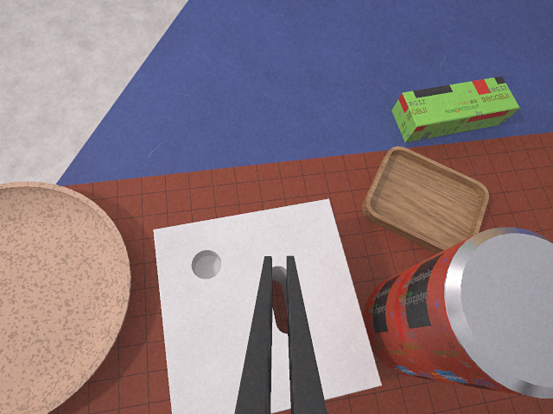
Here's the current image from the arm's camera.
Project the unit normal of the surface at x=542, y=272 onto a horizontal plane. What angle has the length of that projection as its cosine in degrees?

90°

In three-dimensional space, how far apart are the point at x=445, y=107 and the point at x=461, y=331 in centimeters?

21.4cm

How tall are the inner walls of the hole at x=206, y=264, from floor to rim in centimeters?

1.3cm

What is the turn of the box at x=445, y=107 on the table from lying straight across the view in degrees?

14°

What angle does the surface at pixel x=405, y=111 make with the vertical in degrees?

1°

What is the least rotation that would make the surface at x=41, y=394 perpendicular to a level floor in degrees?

64°

